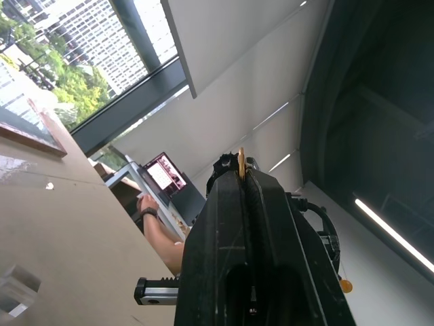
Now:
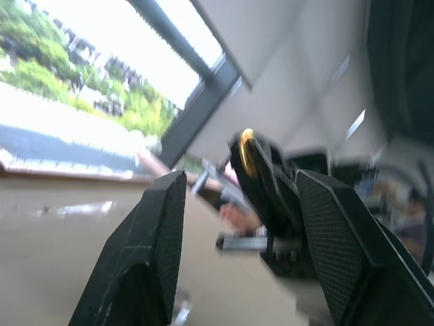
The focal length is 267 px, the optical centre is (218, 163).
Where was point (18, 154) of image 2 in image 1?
out of view
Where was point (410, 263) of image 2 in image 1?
on the gripper
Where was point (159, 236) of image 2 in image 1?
on the gripper
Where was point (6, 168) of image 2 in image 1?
out of view
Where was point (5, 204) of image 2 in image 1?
out of view
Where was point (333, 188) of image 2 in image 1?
on the gripper
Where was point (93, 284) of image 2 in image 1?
on the gripper
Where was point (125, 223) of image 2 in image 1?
on the gripper
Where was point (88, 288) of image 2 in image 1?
on the gripper
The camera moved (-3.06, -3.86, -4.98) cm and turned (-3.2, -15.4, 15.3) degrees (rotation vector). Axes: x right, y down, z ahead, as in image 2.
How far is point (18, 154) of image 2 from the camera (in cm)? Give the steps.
In image 1: out of view, so can't triangulate
Estimated depth ≈ 34.5 cm
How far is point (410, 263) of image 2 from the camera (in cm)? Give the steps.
In image 1: it moves with the camera, so can't triangulate
Estimated depth ≈ 6.0 cm
